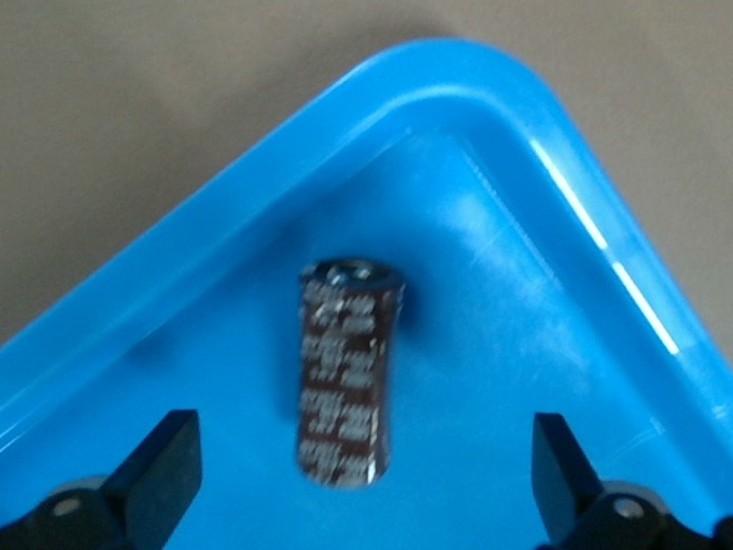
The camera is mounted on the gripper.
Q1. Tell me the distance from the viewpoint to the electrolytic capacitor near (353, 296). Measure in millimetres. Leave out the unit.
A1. 150

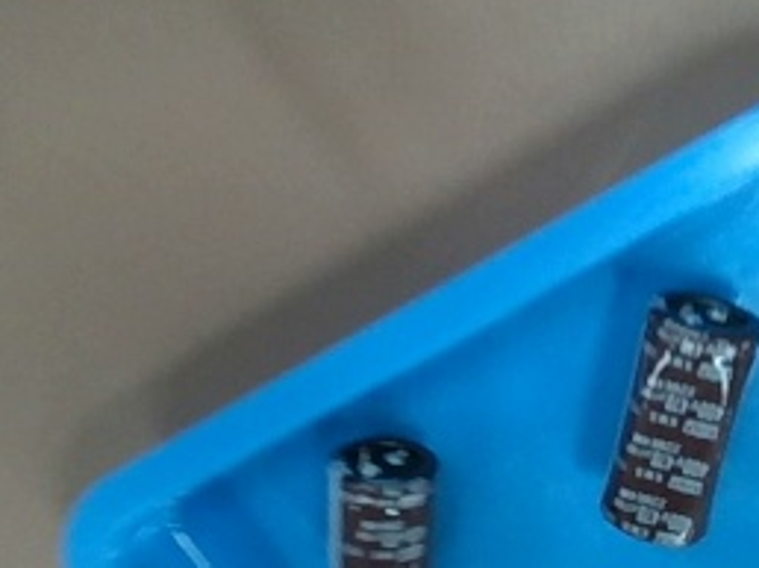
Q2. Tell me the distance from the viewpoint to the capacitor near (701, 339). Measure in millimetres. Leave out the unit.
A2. 283

